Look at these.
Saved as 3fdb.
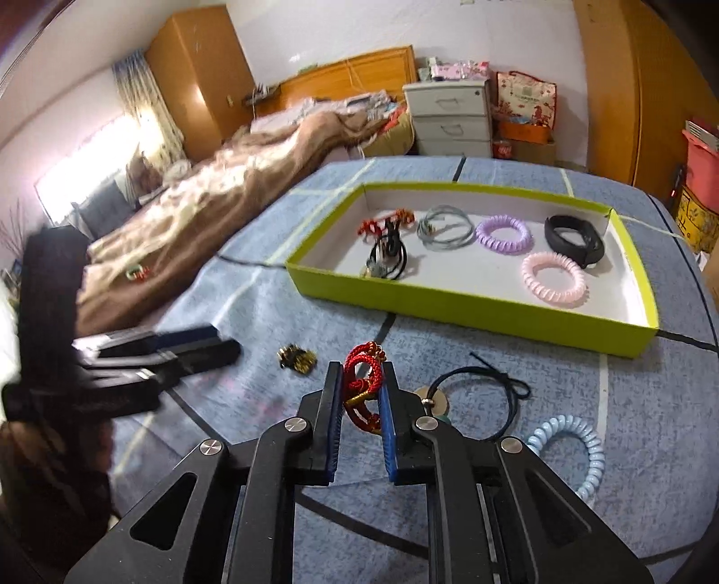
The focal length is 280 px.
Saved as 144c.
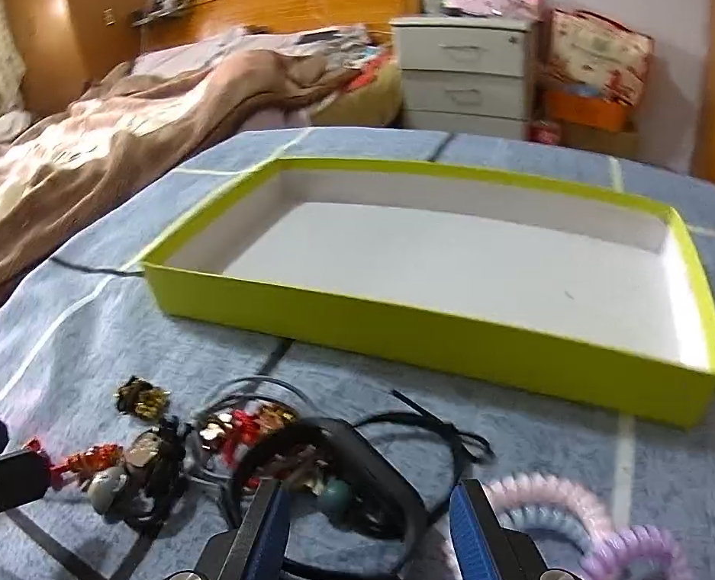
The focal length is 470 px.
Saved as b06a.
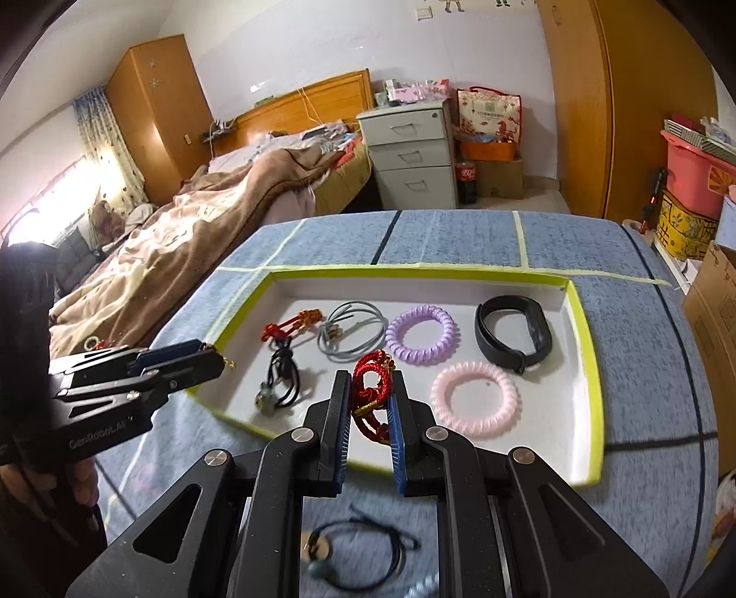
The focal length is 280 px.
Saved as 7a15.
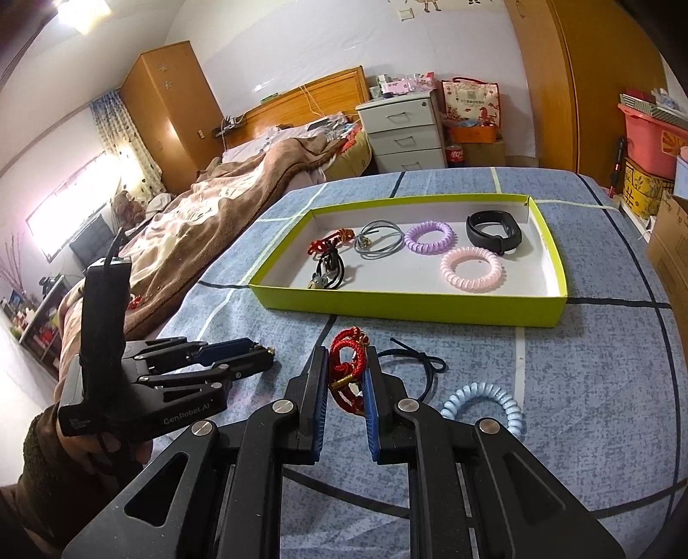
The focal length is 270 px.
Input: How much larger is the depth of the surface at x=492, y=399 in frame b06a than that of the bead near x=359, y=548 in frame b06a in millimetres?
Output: 45 millimeters
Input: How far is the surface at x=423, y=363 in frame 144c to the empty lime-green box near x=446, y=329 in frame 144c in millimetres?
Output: 24 millimeters
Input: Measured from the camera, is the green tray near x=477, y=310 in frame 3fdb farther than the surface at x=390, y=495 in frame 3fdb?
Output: Yes
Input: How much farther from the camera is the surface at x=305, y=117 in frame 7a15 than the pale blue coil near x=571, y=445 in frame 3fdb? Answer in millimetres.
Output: 1544 millimeters
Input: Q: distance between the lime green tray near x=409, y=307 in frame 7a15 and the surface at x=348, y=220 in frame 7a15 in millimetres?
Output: 181 millimeters
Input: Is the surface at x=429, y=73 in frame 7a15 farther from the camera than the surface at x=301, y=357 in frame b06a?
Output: Yes
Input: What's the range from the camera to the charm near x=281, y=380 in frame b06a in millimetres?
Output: 202 millimeters
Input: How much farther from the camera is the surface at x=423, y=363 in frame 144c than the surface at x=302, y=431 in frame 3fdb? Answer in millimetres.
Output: 120 millimeters
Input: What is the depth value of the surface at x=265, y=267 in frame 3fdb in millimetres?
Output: 281 millimeters
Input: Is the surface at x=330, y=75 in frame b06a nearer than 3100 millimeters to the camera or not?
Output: Yes
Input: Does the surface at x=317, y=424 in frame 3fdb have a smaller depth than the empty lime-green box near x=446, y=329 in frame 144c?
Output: Yes
